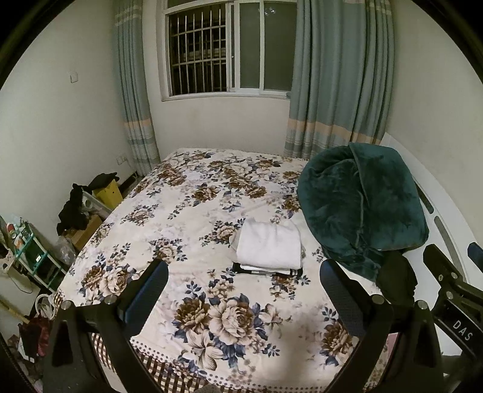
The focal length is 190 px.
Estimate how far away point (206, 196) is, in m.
1.111
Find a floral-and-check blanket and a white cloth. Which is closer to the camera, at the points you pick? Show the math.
Floral-and-check blanket: at (222, 328), depth ≈ 56.2 cm
White cloth: at (265, 245), depth ≈ 67.6 cm
Depths: 56.2 < 67.6
Closer: floral-and-check blanket
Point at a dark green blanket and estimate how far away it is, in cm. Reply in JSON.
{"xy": [359, 199], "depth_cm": 80.7}
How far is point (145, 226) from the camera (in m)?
0.915
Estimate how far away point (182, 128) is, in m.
1.841
